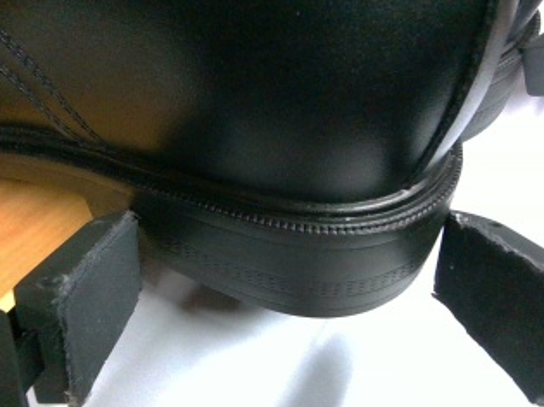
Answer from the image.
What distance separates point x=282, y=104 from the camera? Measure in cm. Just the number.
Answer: 6
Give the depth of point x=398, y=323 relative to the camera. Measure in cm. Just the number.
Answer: 14
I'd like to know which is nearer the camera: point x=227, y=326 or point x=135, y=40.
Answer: point x=135, y=40
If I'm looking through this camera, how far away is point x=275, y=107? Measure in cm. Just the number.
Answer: 6
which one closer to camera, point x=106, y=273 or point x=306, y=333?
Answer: point x=106, y=273
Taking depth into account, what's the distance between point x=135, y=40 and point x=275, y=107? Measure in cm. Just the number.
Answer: 3
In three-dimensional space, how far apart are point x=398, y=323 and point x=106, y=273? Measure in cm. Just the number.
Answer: 10
